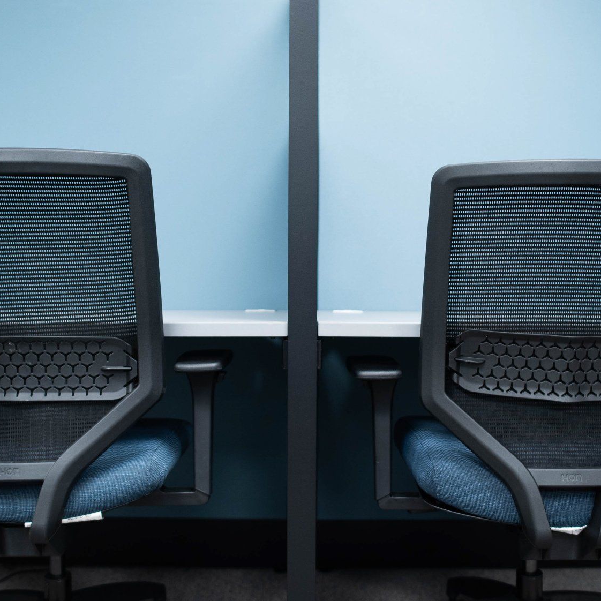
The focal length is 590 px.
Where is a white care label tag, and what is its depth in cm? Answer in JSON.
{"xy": [78, 519], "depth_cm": 95.6}
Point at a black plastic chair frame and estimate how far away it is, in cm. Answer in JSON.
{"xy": [95, 435], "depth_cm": 91.5}
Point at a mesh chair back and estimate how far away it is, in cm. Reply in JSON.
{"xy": [14, 301], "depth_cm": 90.1}
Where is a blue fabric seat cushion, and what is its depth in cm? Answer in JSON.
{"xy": [86, 493], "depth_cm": 92.8}
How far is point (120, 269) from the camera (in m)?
0.910
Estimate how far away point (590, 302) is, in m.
0.905
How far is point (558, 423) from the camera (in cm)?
93.3
